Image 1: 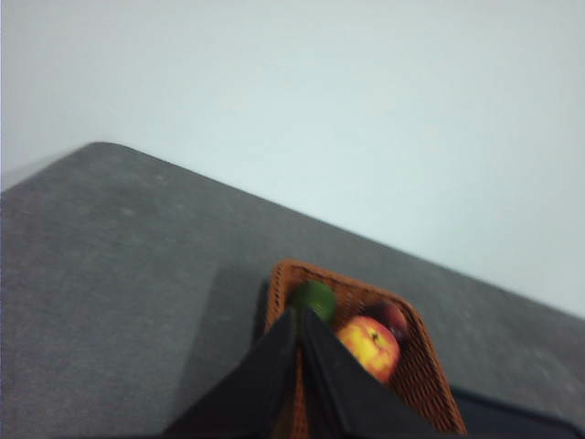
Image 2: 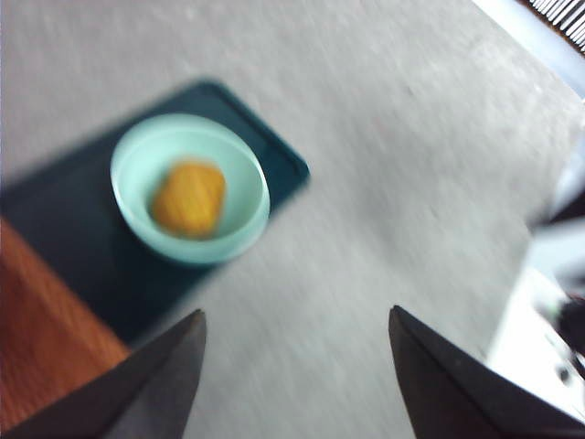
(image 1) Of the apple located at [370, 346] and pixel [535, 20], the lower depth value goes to the apple located at [370, 346].
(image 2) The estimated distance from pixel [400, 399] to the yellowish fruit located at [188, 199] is twenty-six centimetres.
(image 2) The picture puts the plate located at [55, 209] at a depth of thirty-four centimetres.
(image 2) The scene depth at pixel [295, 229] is forty-two centimetres.
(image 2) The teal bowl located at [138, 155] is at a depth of thirty-five centimetres.
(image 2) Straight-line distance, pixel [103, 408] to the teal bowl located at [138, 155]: thirty-one centimetres.
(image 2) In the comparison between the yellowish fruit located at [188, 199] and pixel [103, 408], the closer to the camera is pixel [103, 408].
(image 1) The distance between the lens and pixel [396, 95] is seventy centimetres.
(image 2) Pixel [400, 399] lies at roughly thirty-eight centimetres from the camera.
